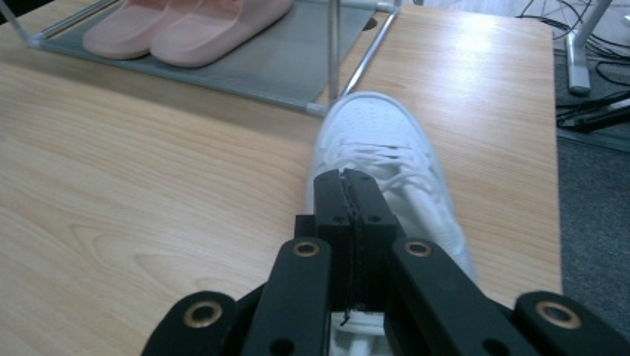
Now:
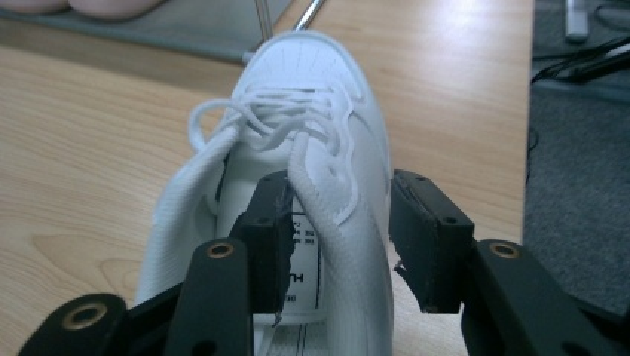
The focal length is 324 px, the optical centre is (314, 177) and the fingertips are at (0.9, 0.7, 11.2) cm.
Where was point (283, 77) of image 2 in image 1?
[366, 134]
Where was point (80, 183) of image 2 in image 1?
[172, 210]
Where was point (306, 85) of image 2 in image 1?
[389, 142]
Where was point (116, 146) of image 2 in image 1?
[199, 179]
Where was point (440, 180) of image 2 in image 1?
[485, 222]
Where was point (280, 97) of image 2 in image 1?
[370, 151]
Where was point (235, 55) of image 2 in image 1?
[299, 105]
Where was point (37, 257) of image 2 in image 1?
[141, 273]
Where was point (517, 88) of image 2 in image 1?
[547, 146]
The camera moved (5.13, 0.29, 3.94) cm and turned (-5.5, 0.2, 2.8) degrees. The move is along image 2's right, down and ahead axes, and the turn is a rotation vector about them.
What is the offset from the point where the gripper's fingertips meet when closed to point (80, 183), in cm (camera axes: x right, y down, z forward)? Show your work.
Match in image 1: (172, 210)
Lens distortion: small
Without the rotation = (172, 210) rotated by (5.5, -0.2, -2.8) degrees = (173, 186)
Disparity in x = 173 - 80 = 93 px
Pixels from centre = 173 - 314 = -141 px
Depth = (focal length · move right - pixels from centre · move ahead) / disparity = (324 · 5.13 - (-141) · 3.94) / 93 = (1662.12 - (-555.54)) / 93 = 2217.66 / 93 = 23.8 cm
Right of the camera = (x - centre x) · depth / focal length = (80 - 314) · 23.8 / 324 = -17.2 cm
Down from the camera = (y - centre y) · depth / focal length = (183 - 177) · 23.8 / 324 = 0.4 cm
Offset = (right, down, depth) - fingertips = (-17.2, 0.4, 23.8) - (0.9, 0.7, 11.2) = (-18.1, -0.3, 12.6) cm
Between the fingers? no
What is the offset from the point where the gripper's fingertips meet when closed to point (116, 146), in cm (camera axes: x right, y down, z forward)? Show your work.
Match in image 1: (199, 179)
Lens distortion: small
Without the rotation = (199, 179) rotated by (5.5, -0.2, -2.8) degrees = (197, 153)
Disparity in x = 197 - 116 = 81 px
Pixels from centre = 197 - 314 = -117 px
Depth = (focal length · move right - pixels from centre · move ahead) / disparity = (324 · 5.13 - (-117) · 3.94) / 81 = (1662.12 - (-460.98)) / 81 = 2123.1 / 81 = 26.2 cm
Right of the camera = (x - centre x) · depth / focal length = (116 - 314) · 26.2 / 324 = -16.0 cm
Down from the camera = (y - centre y) · depth / focal length = (146 - 177) · 26.2 / 324 = -2.5 cm
Offset = (right, down, depth) - fingertips = (-16.0, -2.5, 26.2) - (0.9, 0.7, 11.2) = (-16.9, -3.2, 15.0) cm
Between the fingers? no
